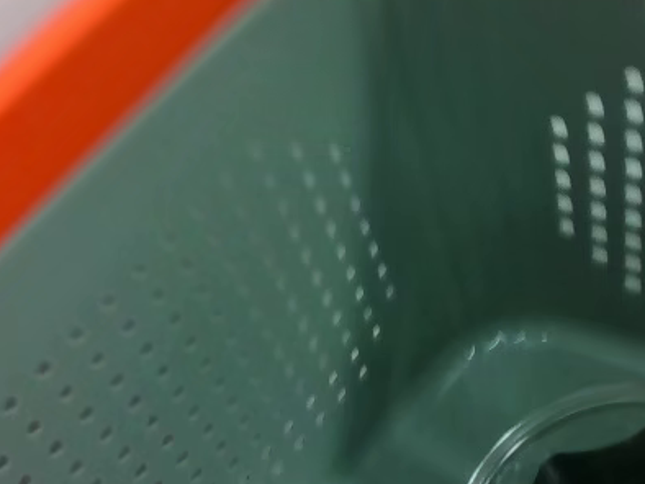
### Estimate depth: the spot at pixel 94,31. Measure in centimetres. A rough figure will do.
Its depth is about 19 cm.

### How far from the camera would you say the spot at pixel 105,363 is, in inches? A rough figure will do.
The spot at pixel 105,363 sits about 9 in away.

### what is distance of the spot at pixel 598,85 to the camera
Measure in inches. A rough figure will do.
Roughly 10 in from the viewpoint.

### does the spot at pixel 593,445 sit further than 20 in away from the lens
No

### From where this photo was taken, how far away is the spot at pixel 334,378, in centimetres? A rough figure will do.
About 30 cm.

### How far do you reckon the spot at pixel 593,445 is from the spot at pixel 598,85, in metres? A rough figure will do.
roughly 0.09 m

